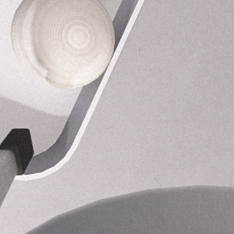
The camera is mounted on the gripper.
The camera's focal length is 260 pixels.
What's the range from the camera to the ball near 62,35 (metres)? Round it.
The camera is 0.12 m from the ball near 62,35.
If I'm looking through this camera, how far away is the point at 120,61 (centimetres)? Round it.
About 20 cm.
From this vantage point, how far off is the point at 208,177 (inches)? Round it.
Roughly 11 in from the viewpoint.
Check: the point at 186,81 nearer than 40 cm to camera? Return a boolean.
True
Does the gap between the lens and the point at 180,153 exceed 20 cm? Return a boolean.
True
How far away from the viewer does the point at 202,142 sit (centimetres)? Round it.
Depth: 26 cm.
